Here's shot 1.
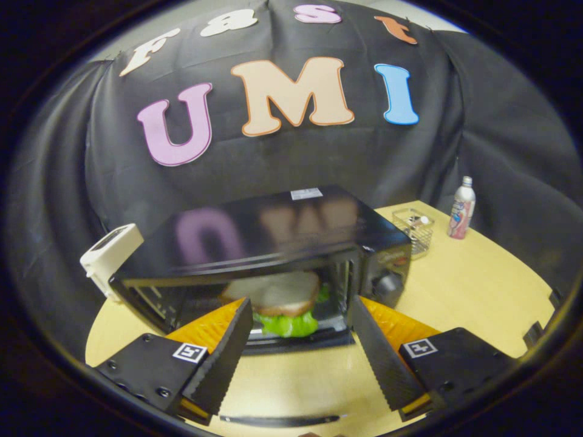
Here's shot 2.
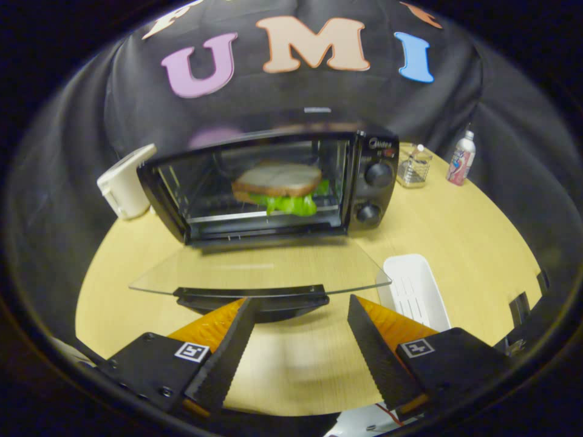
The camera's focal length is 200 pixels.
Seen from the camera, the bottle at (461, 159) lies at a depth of 39.1 cm.
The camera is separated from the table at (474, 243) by 27.2 cm.
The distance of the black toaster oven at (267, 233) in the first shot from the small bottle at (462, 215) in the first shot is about 52.5 cm.
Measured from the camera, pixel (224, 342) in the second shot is 7.8 cm away.
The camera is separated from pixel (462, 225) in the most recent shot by 31.6 cm.
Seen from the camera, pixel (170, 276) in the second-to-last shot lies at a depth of 15.0 cm.
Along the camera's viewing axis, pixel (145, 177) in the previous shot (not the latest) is 56.5 cm out.
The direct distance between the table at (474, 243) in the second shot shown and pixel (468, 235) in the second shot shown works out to 2.4 cm.
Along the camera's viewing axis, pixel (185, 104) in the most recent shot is 53.4 cm out.
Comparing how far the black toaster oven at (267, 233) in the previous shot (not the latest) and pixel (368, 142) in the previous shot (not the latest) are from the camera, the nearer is the black toaster oven at (267, 233) in the previous shot (not the latest).
